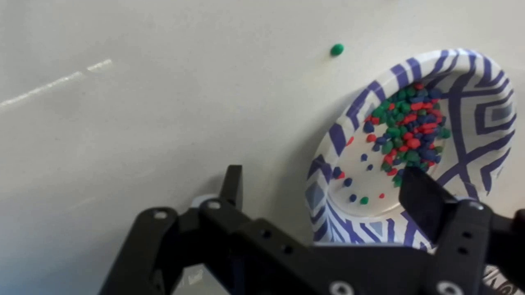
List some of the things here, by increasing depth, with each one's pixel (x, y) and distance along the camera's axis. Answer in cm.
green bead: [337, 49]; 16.5 cm
green bead: [394, 132]; 20.1 cm
red bead: [413, 143]; 20.3 cm
green bead: [386, 148]; 20.5 cm
green bead: [412, 155]; 21.4 cm
blue patterned paper bowl: [346, 202]; 21.9 cm

